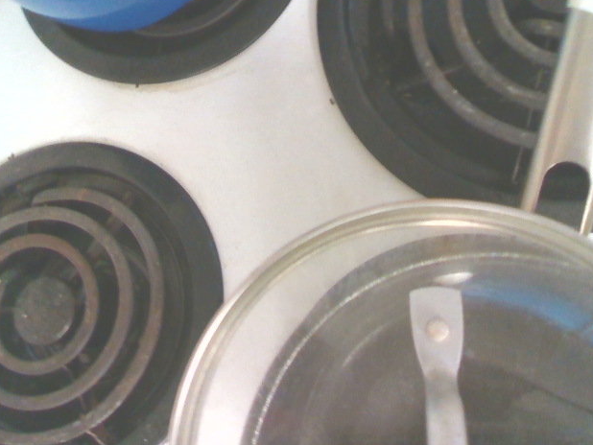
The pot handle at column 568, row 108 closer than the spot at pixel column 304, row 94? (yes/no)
yes

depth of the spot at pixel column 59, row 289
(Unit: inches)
approximately 11.9 inches

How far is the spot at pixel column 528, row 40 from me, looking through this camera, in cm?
approximately 27.2 centimeters

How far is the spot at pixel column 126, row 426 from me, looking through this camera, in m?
approximately 0.284 meters

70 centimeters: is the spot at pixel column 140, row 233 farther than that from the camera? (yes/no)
no

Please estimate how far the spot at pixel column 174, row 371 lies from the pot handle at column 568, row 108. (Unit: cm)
approximately 20.7 centimeters

